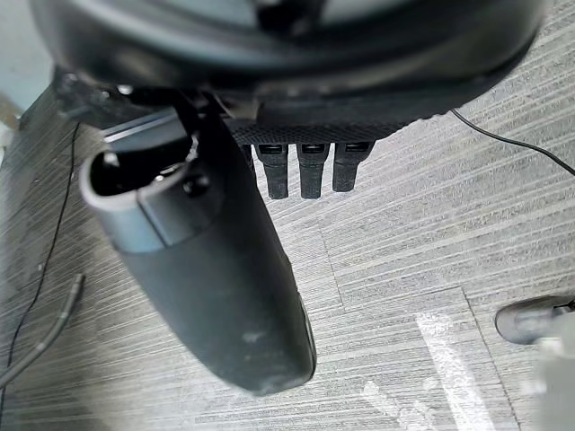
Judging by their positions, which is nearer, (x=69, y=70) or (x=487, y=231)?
(x=69, y=70)

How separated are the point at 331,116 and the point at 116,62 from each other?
0.041 m

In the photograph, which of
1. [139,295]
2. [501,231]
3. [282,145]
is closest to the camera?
[282,145]

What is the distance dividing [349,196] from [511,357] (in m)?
0.422

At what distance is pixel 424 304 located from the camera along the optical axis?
0.541 metres

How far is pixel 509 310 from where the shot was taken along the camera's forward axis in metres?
0.473

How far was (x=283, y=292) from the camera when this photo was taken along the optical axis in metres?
0.080

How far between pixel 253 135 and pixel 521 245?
0.579 m

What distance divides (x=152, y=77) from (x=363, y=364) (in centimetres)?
65.2

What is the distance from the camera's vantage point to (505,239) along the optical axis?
49.5 centimetres

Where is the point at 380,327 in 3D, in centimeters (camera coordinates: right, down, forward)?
(18.5, 22.5, 57.4)

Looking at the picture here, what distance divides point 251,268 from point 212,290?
1.0cm

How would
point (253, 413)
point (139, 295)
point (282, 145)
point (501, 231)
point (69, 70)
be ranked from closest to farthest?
point (69, 70) → point (282, 145) → point (501, 231) → point (253, 413) → point (139, 295)

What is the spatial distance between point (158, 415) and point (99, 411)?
29.3 centimetres

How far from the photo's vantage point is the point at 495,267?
495 millimetres

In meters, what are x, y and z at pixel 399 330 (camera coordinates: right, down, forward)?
(0.217, 0.226, 0.556)

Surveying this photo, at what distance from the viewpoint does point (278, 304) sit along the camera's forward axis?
78mm

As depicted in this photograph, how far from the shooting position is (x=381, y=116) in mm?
62

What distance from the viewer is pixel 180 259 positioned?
0.193 feet

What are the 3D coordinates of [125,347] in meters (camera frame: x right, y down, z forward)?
(-0.558, 0.426, 0.910)

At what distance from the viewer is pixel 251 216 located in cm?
6.7

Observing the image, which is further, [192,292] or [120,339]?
[120,339]

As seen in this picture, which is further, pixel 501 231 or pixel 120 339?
pixel 120 339
